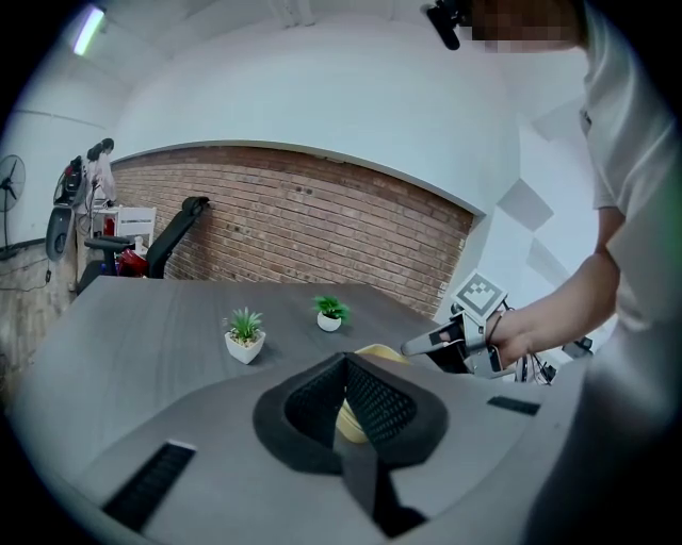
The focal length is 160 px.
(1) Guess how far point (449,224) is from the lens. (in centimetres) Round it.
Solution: Around 90 centimetres.
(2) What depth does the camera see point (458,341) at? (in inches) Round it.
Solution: 8 inches.
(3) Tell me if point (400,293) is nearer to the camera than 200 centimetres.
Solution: Yep.
